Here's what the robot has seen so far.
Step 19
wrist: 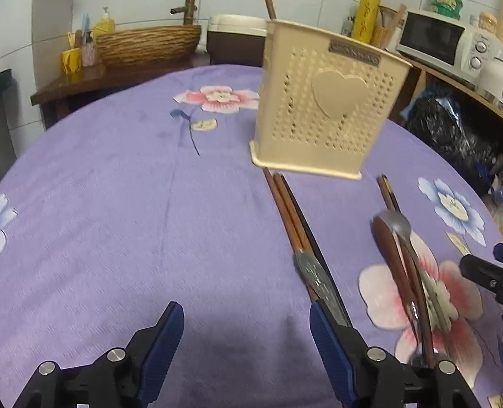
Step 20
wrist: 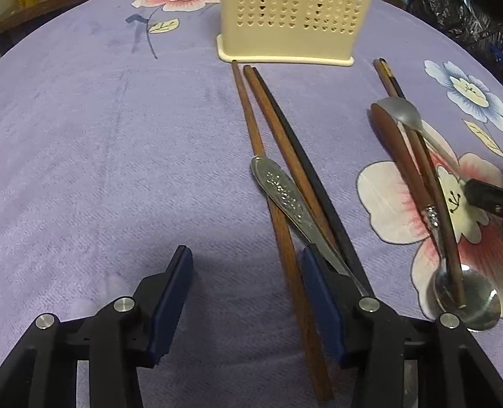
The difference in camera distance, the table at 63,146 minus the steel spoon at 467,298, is 4 cm.
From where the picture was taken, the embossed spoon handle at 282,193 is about 15 cm away.
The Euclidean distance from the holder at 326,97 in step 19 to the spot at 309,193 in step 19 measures 10 cm.
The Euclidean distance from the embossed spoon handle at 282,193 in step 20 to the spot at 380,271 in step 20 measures 7 cm.
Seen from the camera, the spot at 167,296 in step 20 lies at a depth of 8 cm.
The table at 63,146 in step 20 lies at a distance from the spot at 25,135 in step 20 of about 5 cm.
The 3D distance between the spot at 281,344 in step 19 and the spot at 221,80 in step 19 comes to 53 cm.
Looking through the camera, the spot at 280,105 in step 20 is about 20 cm away.
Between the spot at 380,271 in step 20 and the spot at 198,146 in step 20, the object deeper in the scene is the spot at 198,146 in step 20.
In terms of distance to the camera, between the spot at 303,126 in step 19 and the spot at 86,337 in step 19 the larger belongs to the spot at 303,126 in step 19.
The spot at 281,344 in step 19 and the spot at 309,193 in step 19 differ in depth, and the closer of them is the spot at 281,344 in step 19.
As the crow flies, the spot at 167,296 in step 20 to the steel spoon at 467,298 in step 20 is 15 cm.
